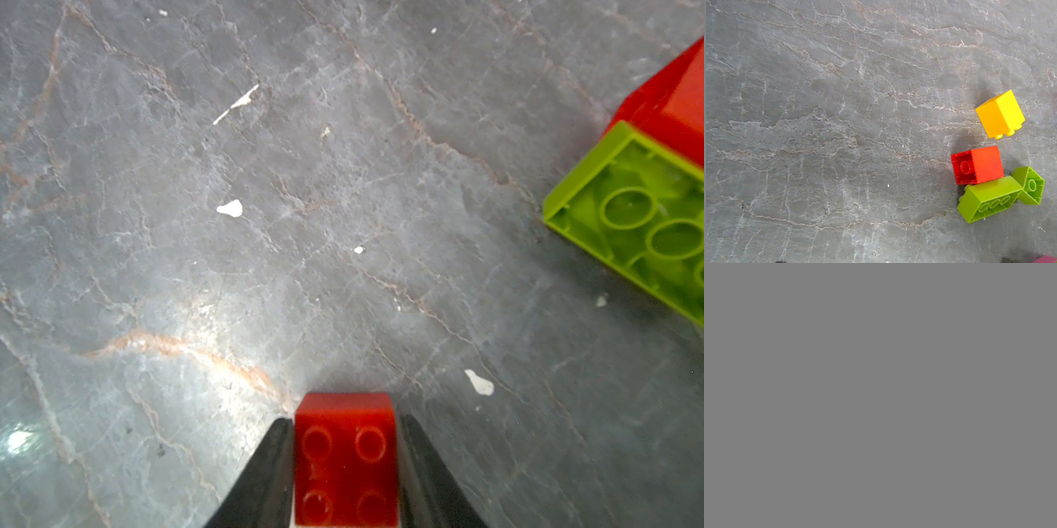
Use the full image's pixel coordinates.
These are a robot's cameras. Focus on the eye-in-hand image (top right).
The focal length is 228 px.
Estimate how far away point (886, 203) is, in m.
0.210
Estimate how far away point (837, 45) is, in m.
0.215
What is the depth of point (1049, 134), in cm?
33.9
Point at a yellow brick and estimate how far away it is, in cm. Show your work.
Location: (1000, 112)
Opposite edges: (992, 98), (1010, 136)
Apparent size = sqrt((1010 - 992)^2 + (136 - 98)^2) = 42 px
Actual size: about 4.5 cm
Depth = focal length * actual size / apparent size = 228 * 4.5 / 42 = 24.4 cm
